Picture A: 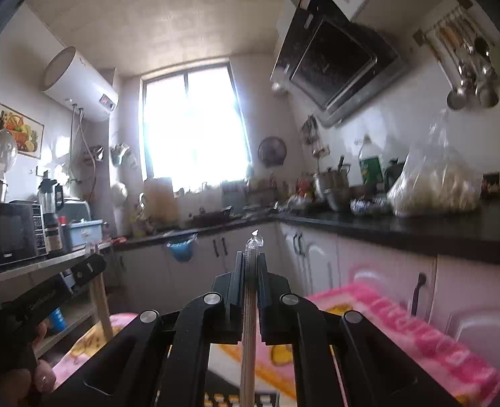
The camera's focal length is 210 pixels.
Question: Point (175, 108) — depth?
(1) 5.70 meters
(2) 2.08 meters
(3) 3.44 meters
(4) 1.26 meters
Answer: (2) 2.08 meters

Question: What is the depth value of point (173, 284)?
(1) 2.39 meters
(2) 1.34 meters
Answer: (2) 1.34 meters

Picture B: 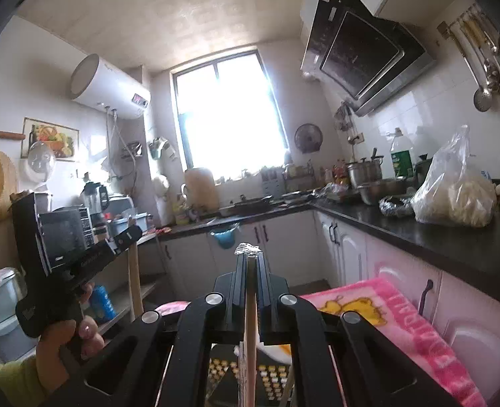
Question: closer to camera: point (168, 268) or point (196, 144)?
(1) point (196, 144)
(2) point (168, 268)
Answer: (2) point (168, 268)

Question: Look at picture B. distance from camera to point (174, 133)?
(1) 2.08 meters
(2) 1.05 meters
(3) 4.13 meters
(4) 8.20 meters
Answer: (1) 2.08 meters

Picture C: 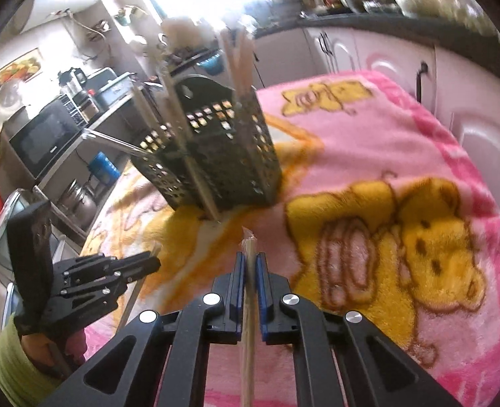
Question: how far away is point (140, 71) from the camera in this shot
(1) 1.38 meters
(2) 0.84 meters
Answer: (1) 1.38 meters

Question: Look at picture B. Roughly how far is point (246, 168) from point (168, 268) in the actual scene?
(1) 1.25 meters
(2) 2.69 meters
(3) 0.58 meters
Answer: (1) 1.25 meters

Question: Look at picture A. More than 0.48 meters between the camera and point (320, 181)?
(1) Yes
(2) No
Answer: (1) Yes

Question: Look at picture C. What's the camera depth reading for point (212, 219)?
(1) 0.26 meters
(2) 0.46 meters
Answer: (1) 0.26 meters

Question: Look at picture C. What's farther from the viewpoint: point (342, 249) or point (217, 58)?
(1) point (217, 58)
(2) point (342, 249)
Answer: (1) point (217, 58)

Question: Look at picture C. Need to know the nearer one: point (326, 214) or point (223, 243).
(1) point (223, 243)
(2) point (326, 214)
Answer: (2) point (326, 214)

